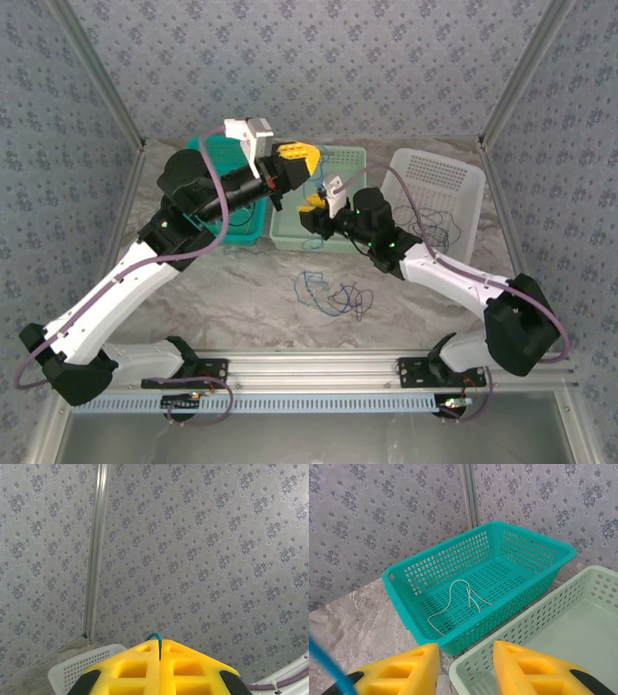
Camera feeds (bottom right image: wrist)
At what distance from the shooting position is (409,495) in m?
0.613

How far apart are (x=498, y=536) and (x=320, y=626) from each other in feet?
1.722

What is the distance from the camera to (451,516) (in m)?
0.744

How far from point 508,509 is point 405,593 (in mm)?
445

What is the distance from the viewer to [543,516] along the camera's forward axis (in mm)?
550

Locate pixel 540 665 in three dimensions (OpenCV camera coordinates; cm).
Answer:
(2.9, 3.3, 7.1)

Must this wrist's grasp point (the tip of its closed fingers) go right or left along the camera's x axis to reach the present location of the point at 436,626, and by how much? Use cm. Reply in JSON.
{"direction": "left", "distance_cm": 6.1}

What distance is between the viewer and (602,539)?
17.75 inches

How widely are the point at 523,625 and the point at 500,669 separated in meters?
0.247

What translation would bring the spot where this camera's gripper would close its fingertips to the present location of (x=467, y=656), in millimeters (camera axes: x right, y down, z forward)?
(4, 71, 166)

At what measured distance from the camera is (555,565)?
344 mm

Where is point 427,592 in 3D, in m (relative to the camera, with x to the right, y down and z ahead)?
(-0.095, 0.033, 0.492)

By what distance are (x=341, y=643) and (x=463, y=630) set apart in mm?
322

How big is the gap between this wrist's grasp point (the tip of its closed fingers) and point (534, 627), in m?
0.273

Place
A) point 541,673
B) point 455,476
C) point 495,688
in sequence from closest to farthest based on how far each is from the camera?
point 541,673
point 495,688
point 455,476

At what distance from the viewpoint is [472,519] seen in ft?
2.599

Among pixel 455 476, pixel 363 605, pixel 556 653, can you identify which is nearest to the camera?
pixel 556 653

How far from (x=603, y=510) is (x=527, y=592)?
0.273 metres

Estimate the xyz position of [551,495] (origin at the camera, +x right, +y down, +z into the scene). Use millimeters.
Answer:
(234, -226, 499)

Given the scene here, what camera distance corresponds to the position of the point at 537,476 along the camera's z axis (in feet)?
1.656

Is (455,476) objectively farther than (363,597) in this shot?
Yes

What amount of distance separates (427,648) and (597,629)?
0.374 m

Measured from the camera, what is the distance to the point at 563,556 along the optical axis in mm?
390

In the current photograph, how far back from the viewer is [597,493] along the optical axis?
41.4 centimetres

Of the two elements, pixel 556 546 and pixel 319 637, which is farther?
pixel 319 637

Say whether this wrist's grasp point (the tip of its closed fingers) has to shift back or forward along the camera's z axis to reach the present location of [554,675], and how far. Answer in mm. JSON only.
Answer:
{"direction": "back", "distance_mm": 33}

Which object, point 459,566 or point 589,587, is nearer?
point 589,587
